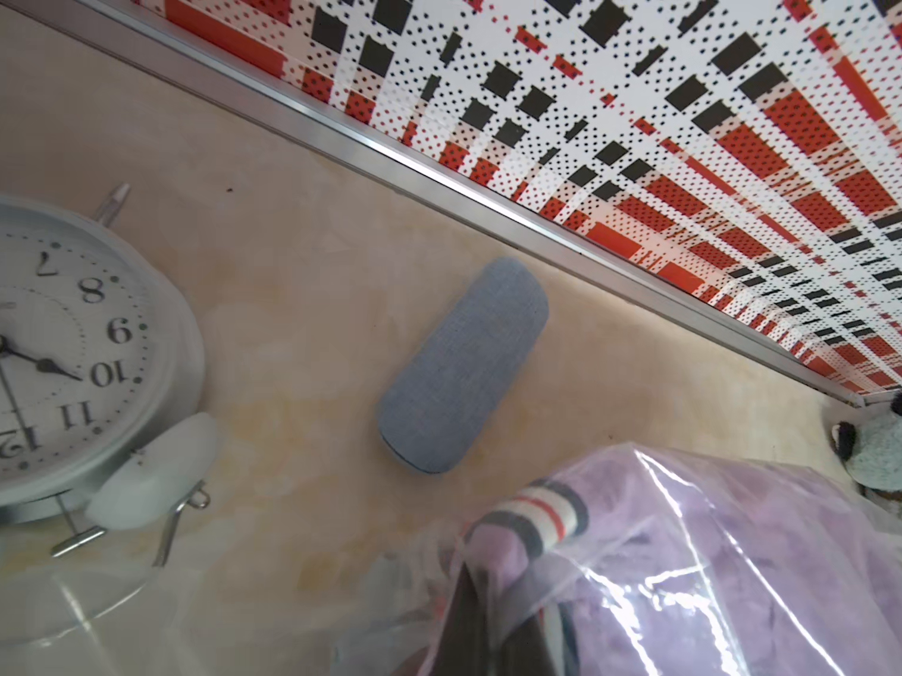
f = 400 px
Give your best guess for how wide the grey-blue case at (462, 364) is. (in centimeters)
Close to 6.2 centimeters.

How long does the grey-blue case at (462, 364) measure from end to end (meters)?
Approximately 0.156 meters.

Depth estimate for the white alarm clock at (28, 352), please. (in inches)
Looks like 5.6 inches.

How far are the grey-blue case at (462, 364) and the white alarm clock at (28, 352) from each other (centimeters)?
approx 18.1 centimeters

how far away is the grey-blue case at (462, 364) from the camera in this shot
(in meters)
About 0.245 meters.

